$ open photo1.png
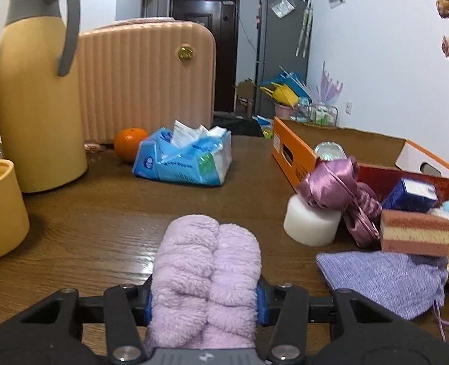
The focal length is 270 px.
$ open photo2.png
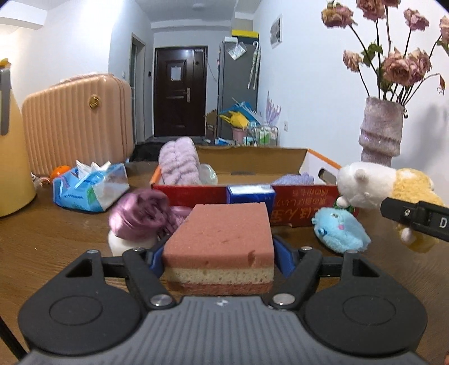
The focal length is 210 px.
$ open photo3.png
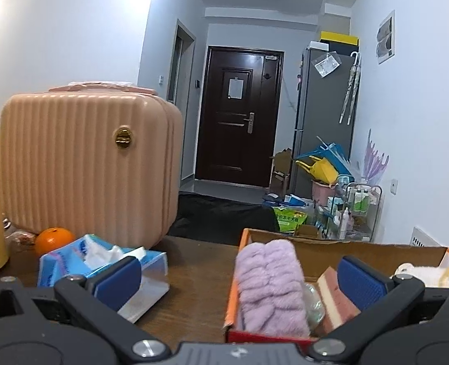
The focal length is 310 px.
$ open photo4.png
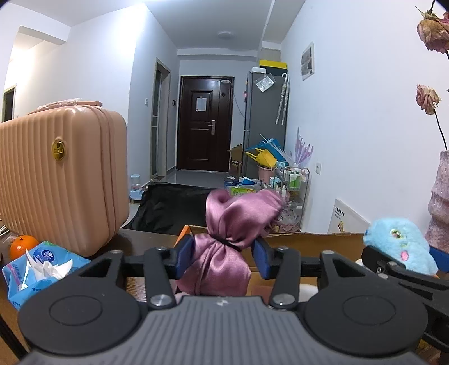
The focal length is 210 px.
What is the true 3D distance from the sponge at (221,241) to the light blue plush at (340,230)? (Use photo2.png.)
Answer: 18.9cm.
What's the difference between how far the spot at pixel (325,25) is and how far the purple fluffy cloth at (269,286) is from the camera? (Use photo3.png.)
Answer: 309.2cm.
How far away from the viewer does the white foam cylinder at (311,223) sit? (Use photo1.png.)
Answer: 26.1cm.
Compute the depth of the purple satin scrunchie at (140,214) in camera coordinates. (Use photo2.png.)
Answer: 19.3cm.
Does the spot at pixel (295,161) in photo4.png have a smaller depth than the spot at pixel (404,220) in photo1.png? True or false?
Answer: False.
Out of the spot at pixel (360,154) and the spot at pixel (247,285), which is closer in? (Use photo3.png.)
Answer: The spot at pixel (247,285).
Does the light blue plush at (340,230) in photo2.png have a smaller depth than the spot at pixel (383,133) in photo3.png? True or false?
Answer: True.
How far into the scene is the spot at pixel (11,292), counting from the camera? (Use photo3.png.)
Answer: 7.8cm.
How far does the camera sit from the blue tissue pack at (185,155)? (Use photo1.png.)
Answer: 37.0cm.
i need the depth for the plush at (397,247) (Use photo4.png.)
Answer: 12.3cm.
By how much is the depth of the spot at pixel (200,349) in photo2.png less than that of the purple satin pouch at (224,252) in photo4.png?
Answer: 9.3cm.
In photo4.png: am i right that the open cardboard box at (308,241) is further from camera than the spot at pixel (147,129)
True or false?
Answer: False.
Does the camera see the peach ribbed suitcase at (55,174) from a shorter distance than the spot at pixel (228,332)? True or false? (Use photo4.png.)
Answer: False.
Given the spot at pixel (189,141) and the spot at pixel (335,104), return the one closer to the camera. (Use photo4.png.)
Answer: The spot at pixel (335,104).
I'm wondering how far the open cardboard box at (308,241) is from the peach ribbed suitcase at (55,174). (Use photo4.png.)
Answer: 37.6cm.
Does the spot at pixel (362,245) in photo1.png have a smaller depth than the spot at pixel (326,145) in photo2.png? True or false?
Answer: True.
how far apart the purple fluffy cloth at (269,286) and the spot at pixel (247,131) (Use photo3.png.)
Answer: 460.8cm.
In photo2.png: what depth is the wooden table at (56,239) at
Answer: 23.2cm.
